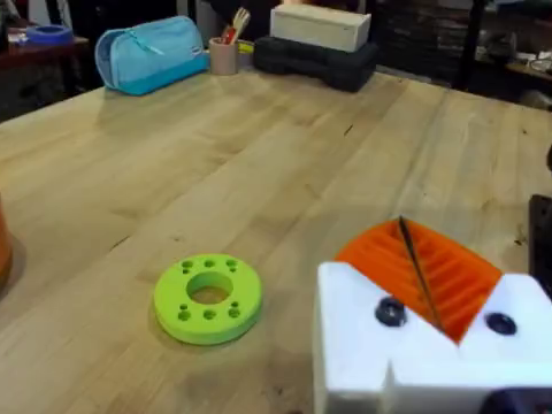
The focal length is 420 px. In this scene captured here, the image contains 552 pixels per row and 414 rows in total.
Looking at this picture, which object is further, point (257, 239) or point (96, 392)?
point (257, 239)

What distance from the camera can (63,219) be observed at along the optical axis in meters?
0.454

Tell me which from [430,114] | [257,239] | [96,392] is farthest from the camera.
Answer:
[430,114]

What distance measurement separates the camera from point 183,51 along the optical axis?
78.7 centimetres

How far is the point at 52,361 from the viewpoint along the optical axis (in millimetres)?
318

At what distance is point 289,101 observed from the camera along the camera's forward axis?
2.502ft

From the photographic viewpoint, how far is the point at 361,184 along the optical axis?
1.800 feet

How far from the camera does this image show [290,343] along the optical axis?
1.114ft

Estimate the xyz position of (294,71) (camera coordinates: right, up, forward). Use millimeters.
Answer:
(41, 282, 877)

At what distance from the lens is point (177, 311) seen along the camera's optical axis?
0.336m

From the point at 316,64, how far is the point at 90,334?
0.679 meters

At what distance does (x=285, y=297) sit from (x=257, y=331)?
0.046 metres

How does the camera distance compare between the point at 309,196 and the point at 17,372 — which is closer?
the point at 17,372

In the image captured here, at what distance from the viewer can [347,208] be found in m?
0.499

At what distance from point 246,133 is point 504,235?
0.383m

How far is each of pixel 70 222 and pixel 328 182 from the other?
0.302 metres

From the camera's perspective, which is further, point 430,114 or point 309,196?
point 430,114

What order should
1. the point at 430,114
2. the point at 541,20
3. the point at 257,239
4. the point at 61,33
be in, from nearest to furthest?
the point at 257,239, the point at 430,114, the point at 61,33, the point at 541,20

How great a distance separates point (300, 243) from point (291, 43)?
0.569 meters

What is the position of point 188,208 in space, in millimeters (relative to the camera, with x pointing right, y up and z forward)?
(-99, -2, 480)

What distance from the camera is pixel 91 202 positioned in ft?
1.573

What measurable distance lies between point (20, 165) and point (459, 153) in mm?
613

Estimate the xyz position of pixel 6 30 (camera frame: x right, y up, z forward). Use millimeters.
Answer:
(-732, 481, 1189)
